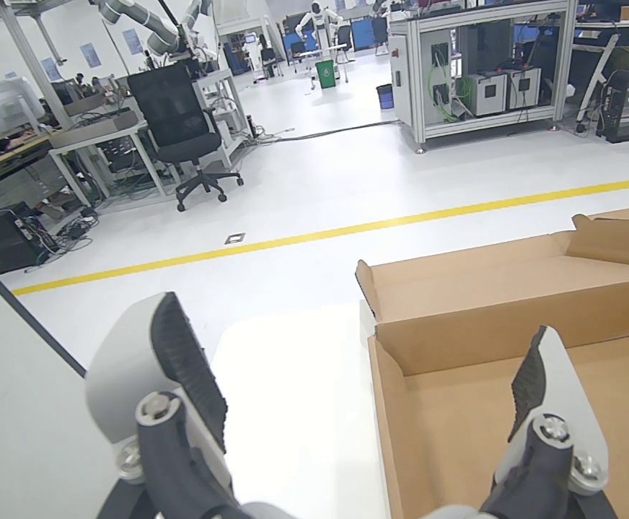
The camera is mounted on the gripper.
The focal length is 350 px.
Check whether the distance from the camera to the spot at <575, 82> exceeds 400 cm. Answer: No.
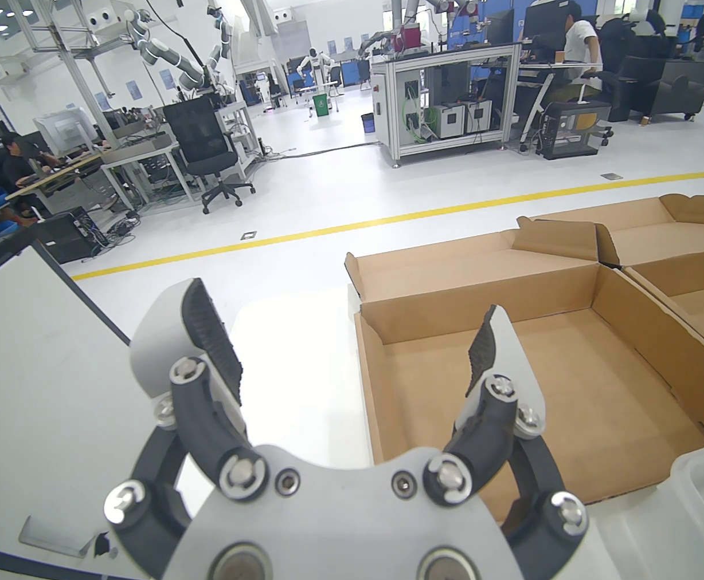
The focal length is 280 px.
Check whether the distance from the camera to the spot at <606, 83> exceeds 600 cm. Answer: No.
